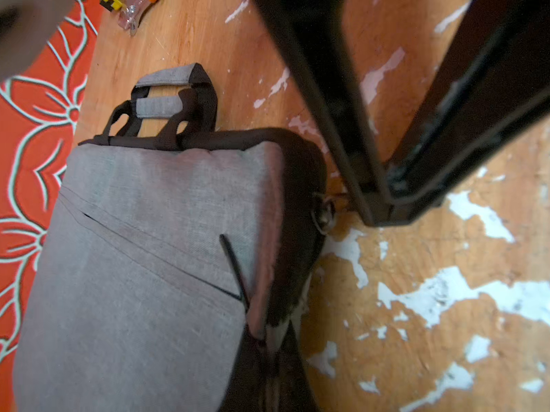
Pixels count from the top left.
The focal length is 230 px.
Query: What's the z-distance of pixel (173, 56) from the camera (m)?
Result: 0.238 metres.
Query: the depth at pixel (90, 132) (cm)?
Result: 36.8 centimetres.
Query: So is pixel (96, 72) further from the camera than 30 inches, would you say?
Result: No.
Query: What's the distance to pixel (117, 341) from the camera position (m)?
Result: 0.135 metres.
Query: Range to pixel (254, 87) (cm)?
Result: 15.9 centimetres.
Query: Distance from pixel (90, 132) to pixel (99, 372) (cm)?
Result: 36.9 centimetres.
